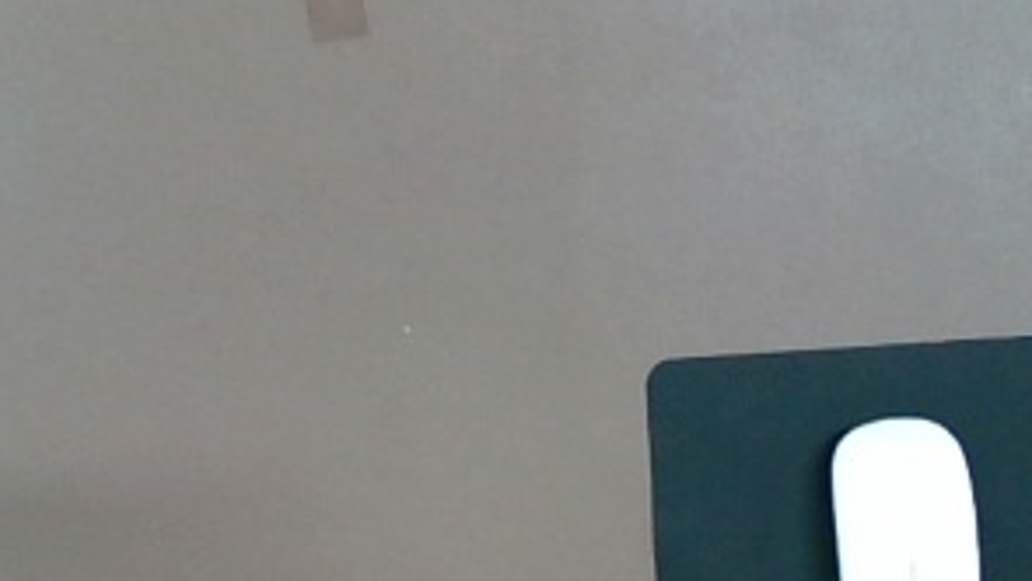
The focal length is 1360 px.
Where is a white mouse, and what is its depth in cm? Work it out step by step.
Location: (907, 537)
Endpoints: (837, 554), (976, 540)
Size in pixels = sqrt((976 - 837)^2 + (554 - 540)^2) = 140 px
Real size ≈ 5.9 cm
Distance = focal length * real size / size in pixels = 1360 * 5.9 / 140 = 57.3 cm
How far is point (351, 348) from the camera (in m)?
0.574
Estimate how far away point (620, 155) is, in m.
0.562
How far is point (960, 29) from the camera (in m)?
0.553
